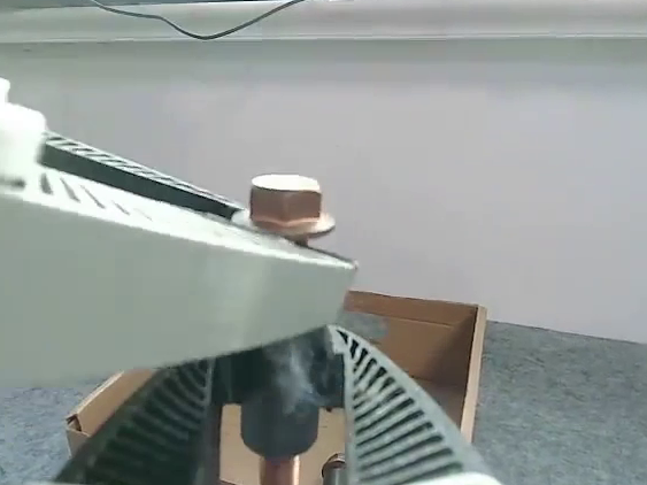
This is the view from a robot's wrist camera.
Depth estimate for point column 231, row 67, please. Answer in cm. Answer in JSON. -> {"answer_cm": 59.3}
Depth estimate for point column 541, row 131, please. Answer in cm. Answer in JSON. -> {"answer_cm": 52.0}
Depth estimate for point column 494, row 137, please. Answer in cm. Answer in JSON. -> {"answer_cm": 53.5}
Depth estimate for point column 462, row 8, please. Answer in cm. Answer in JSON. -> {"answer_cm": 49.7}
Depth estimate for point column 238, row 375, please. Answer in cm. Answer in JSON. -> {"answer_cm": 11.6}
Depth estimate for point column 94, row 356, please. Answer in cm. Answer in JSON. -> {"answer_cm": 7.3}
